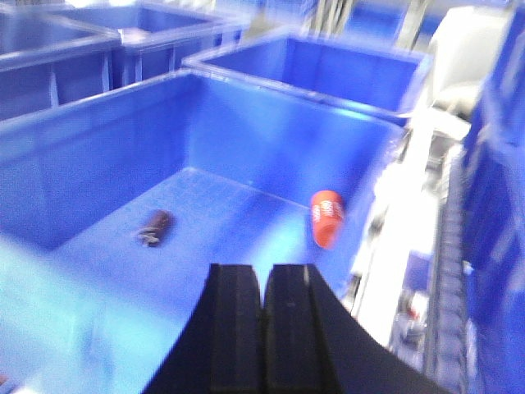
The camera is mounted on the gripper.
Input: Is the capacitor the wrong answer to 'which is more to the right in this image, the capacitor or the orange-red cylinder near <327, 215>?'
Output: yes
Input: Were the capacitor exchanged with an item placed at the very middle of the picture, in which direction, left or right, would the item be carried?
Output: left
